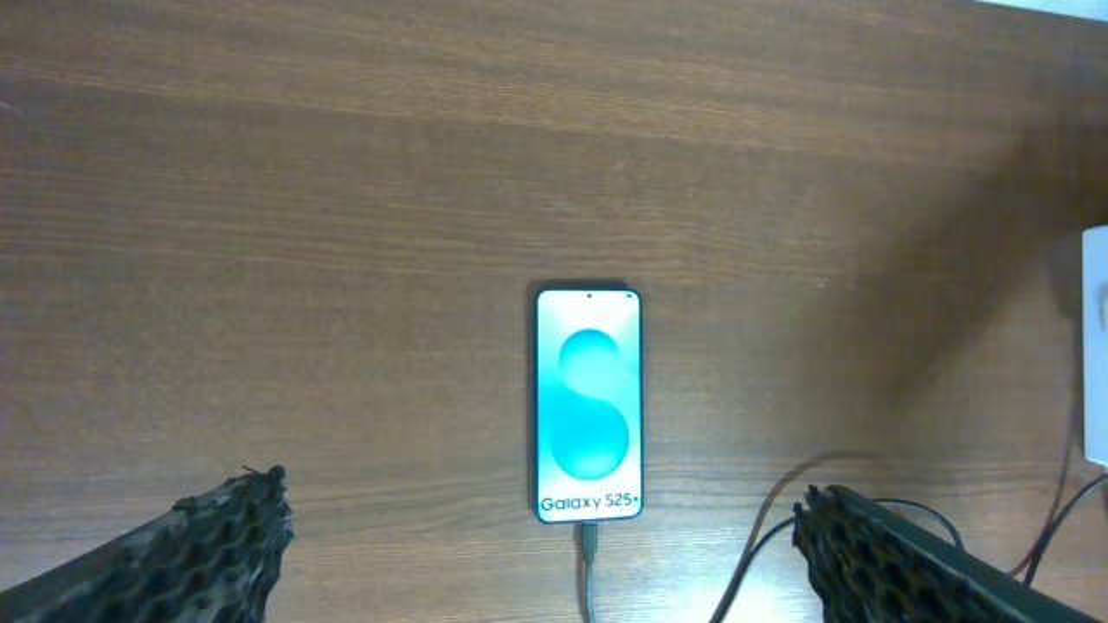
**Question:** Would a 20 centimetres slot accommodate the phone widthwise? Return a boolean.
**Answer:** True

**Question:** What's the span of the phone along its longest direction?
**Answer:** About 15.7 centimetres.

